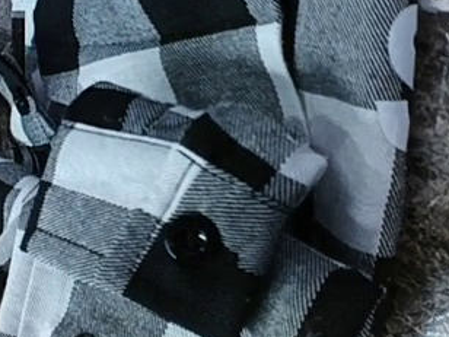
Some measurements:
distance the check cloth at (200,209) to the black button at (193,238) (centimetres): 0.7
the black button aperture needed (centimetres): 1.3
